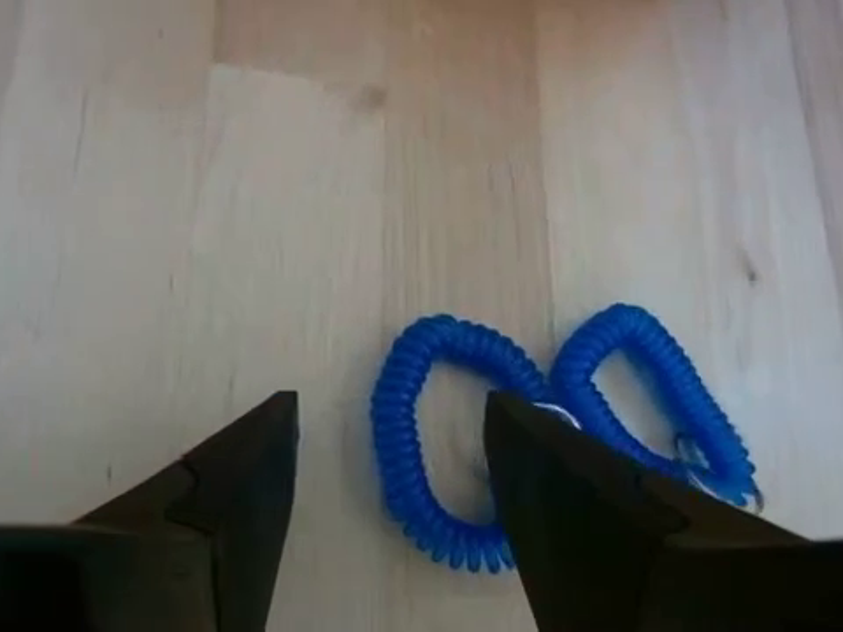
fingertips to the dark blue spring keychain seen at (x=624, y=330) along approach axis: 38 mm.
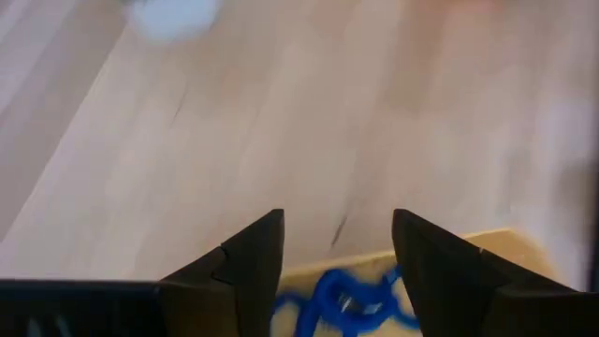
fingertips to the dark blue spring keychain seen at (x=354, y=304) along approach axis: 89 mm.
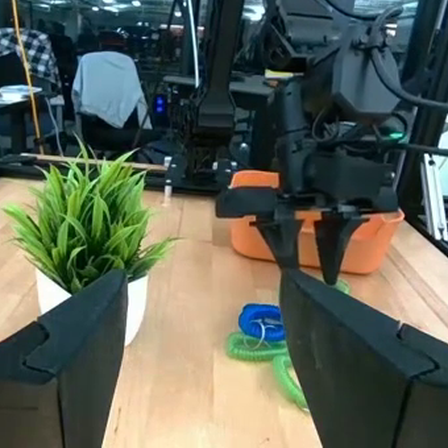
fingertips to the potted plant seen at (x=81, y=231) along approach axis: 175 mm.
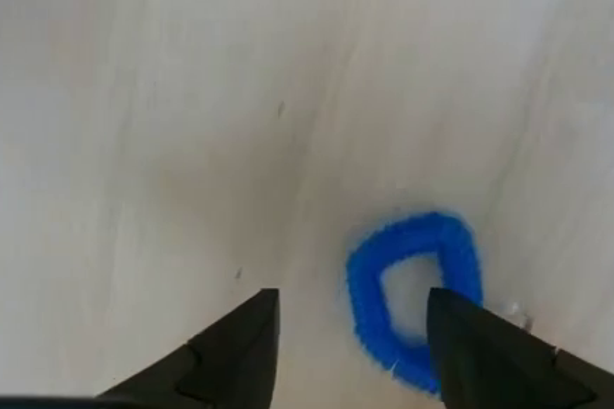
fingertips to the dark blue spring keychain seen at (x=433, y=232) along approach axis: 17 mm.
